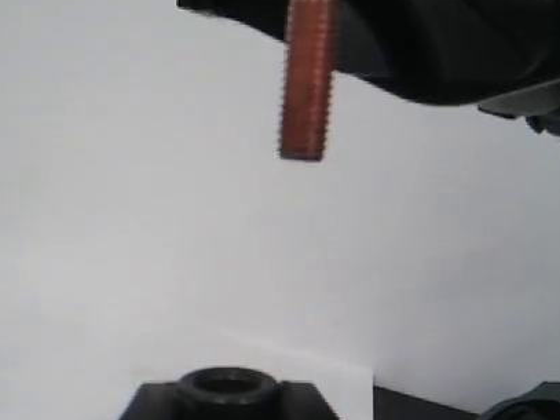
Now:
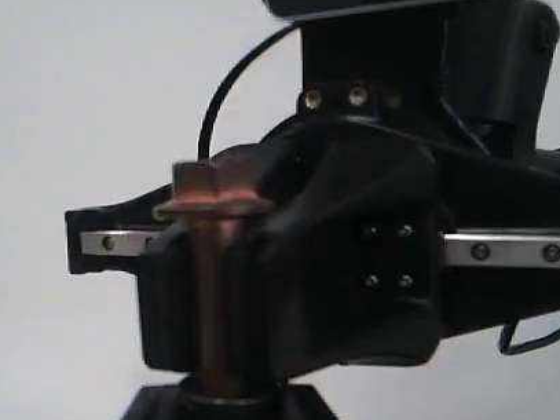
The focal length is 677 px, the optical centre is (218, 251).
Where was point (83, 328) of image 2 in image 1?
[102, 230]
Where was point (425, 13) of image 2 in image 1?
moved
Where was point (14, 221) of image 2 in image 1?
[33, 117]
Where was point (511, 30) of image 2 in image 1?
moved
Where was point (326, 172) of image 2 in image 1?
moved
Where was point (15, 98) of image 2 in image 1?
out of view
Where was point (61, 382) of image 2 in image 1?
[79, 282]
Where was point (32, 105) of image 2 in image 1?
out of view
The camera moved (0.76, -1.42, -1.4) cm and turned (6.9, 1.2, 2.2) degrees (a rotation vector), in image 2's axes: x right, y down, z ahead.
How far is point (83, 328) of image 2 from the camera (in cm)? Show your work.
In image 1: (102, 230)
Lens distortion: small
Corrected for the turn = (102, 230) rotated by (-6.9, -1.2, -2.2) degrees = (88, 317)
Shift in y = 317 - 328 = -11 px
Pixels from centre = 317 - 251 = 66 px
Depth = (focal length × move down - pixels from centre × move ahead) / shift = (677 × (-1.42) - 66 × (-1.4)) / (-11) = (-961.34 - (-92.4)) / (-11) = -868.94 / (-11) = 79.0 cm
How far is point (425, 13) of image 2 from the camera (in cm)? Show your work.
In image 1: it moved, so can't triangulate
Estimated depth ≈ 18.3 cm
